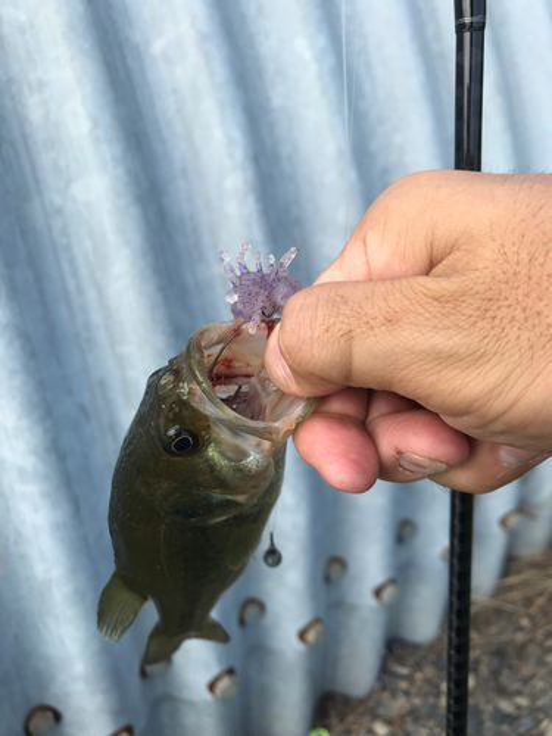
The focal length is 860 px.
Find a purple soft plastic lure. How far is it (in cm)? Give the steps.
Location: (259, 286)
Edge pixels: (237, 317), (290, 248)
Apparent size = sqrt((290 - 237)^2 + (317 - 248)^2) = 87 px
True size ≈ 2.3 cm
Distance from the camera = focal length * true size / apparent size = 860 * 2.3 / 87 = 22.7 cm
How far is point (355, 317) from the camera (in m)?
0.207
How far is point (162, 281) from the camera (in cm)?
32.3
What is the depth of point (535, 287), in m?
0.202
